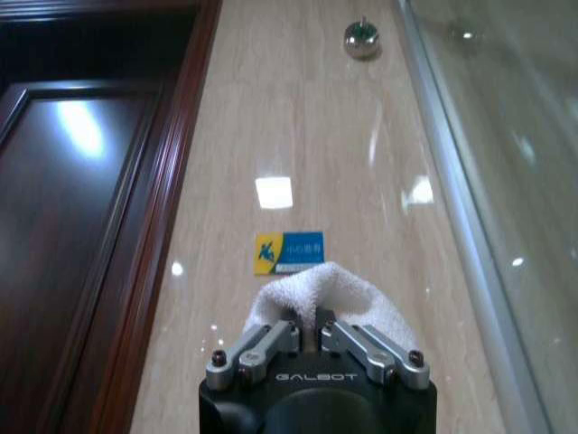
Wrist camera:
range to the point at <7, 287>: 62.0 centimetres
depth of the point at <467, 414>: 37.7 centimetres
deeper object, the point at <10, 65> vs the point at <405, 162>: The point at <10, 65>
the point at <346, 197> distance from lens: 54.8 centimetres
